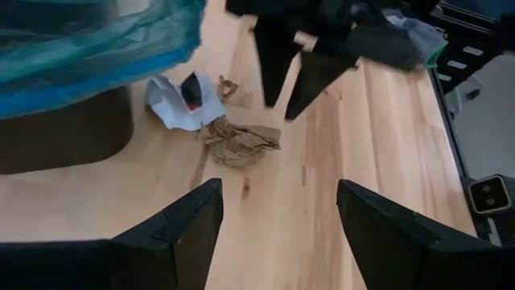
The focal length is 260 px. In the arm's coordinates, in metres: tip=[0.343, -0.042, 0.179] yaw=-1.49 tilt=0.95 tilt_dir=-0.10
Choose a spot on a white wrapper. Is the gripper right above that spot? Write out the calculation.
White wrapper: pixel (181, 105)
Going straight down, the gripper lands at: (226, 264)
Offset right in the picture ≈ -0.070 m
Offset up in the picture ≈ 0.172 m
Picture right, in the arm's axes = (cos(yaw), sin(yaw)) = (cos(-1.49), sin(-1.49)) = (0.081, -0.997)
Picture up, in the arm's axes = (-sin(yaw), cos(yaw)) = (0.997, 0.081)
Move = offset right × picture right + offset up × picture up = -0.070 × (0.081, -0.997) + 0.172 × (0.997, 0.081) = (0.166, 0.084) m
Goal = tip + move = (0.343, -0.042) + (0.166, 0.084) = (0.509, 0.042) m
Length of the move = √(0.166² + 0.084²) = 0.186 m
Lined up (within 0.02 m)? 0.186 ≥ 0.02, so no
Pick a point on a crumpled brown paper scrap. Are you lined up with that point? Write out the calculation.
Crumpled brown paper scrap: pixel (241, 144)
Going straight down, the gripper lands at: (226, 264)
Offset right in the picture ≈ 0.003 m
Offset up in the picture ≈ 0.120 m
Picture right, in the arm's axes = (cos(yaw), sin(yaw)) = (cos(-1.49), sin(-1.49)) = (0.081, -0.997)
Picture up, in the arm's axes = (-sin(yaw), cos(yaw)) = (0.997, 0.081)
Move = offset right × picture right + offset up × picture up = 0.003 × (0.081, -0.997) + 0.120 × (0.997, 0.081) = (0.120, 0.007) m
Goal = tip + move = (0.343, -0.042) + (0.120, 0.007) = (0.463, -0.035) m
Length of the move = √(0.120² + 0.007²) = 0.120 m
Lined up (within 0.02 m)? 0.120 ≥ 0.02, so no
